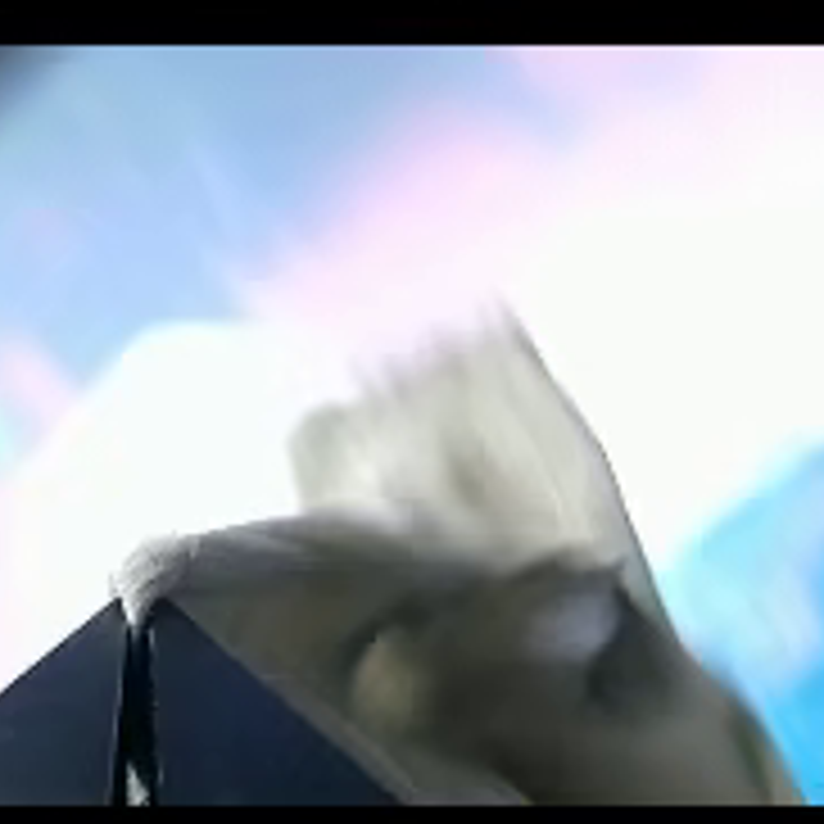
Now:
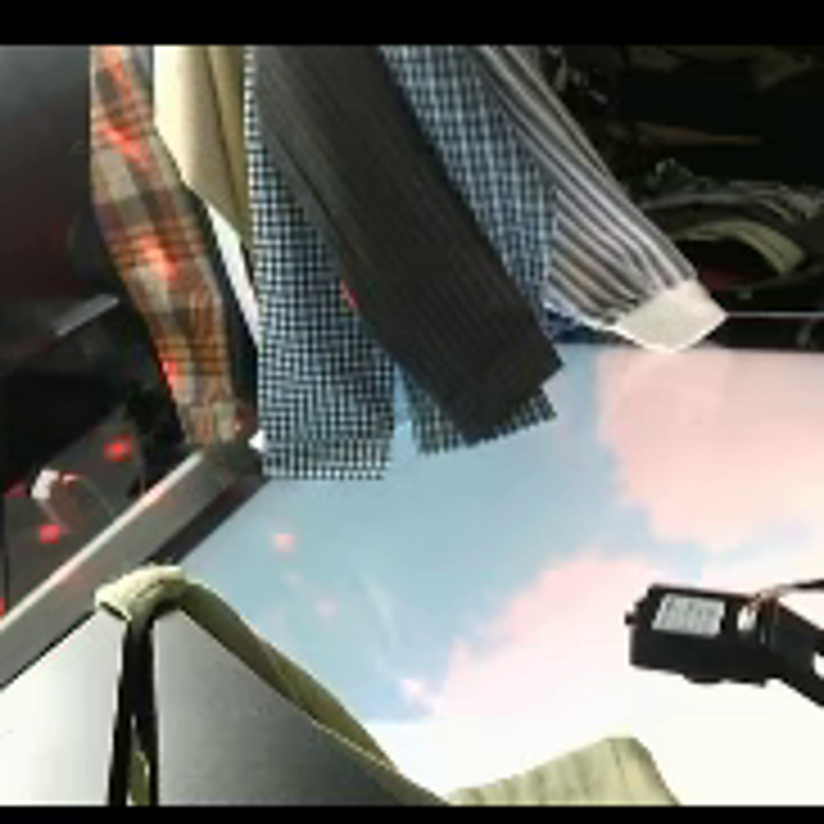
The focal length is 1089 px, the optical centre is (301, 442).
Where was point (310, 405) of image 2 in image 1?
out of view
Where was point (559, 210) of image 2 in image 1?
out of view
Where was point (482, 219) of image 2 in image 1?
out of view
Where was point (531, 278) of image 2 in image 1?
out of view
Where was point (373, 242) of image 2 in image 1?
out of view
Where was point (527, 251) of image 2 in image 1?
out of view
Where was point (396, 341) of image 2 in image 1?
out of view
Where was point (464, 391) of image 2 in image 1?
out of view
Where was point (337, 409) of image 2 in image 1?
out of view
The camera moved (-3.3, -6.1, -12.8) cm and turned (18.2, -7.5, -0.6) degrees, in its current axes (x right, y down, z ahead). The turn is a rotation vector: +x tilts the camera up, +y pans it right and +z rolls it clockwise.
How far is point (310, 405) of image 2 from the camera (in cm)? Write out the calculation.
In image 1: out of view, so can't triangulate
Estimated depth ≈ 75.4 cm
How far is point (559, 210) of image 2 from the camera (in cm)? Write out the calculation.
In image 1: out of view, so can't triangulate
Estimated depth ≈ 68.3 cm
